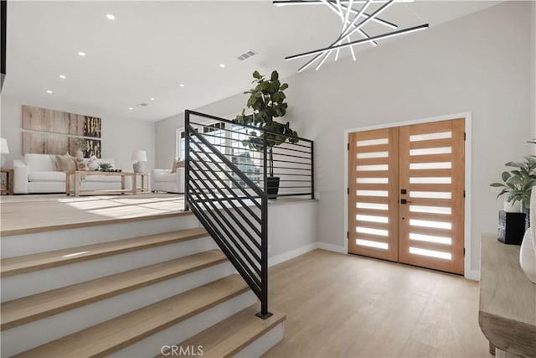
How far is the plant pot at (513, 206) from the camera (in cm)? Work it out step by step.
Edges: (503, 206), (522, 206)
True span ≈ 14.0 cm
Apparent span = 522 - 503 = 19 px
Focal length ≈ 250 px
Distance from the camera = focal length * true span / apparent span = 250 * 14.0 / 19 = 184.2 cm
